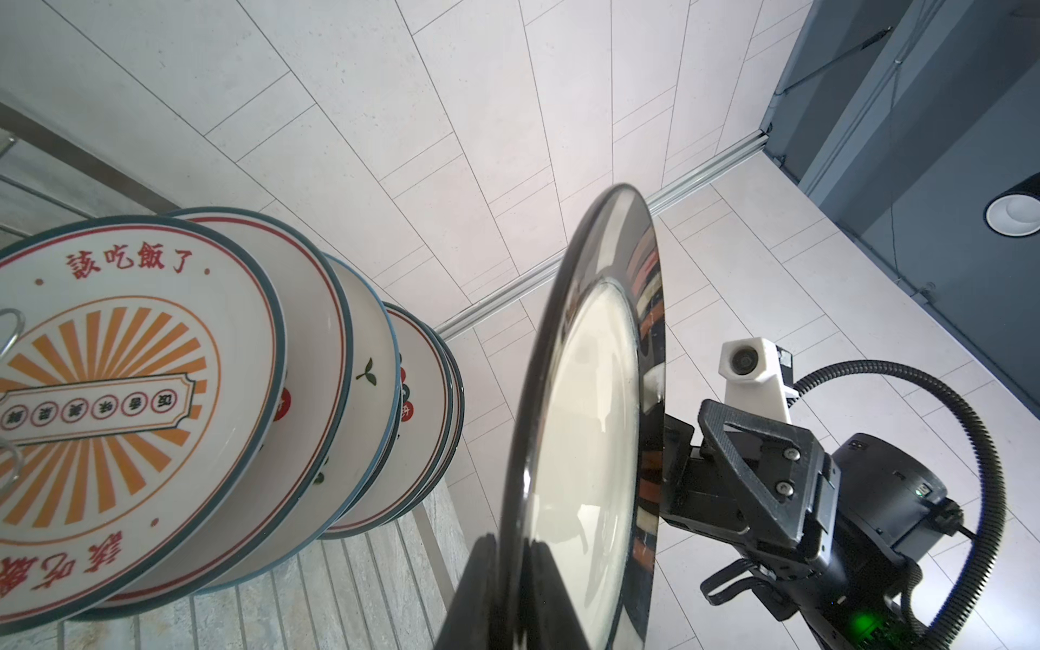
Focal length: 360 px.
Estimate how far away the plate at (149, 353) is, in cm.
17.1
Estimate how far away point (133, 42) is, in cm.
33.1
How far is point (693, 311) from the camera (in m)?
0.77
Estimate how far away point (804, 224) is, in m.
0.76
